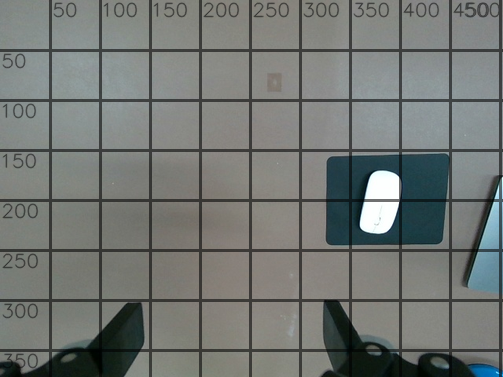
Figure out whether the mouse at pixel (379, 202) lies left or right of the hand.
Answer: Right
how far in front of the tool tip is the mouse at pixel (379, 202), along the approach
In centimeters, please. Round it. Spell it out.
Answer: Thirty-five centimetres
